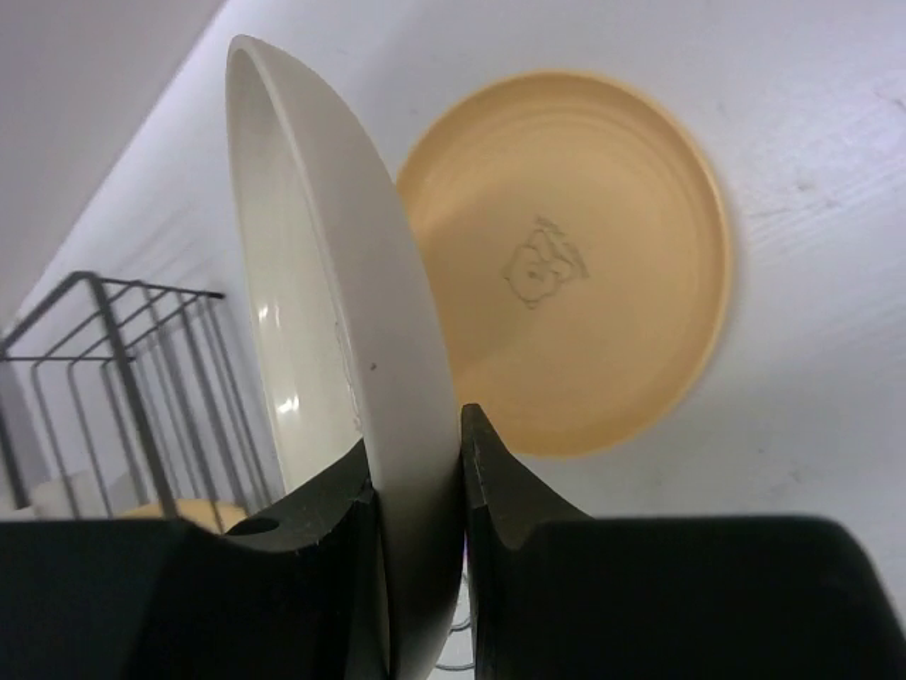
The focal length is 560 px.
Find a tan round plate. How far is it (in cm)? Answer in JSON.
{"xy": [568, 220], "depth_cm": 29.8}
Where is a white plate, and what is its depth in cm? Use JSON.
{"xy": [344, 318], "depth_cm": 9.0}
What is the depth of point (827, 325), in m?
0.240
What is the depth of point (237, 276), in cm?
45.7
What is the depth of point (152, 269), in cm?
52.5
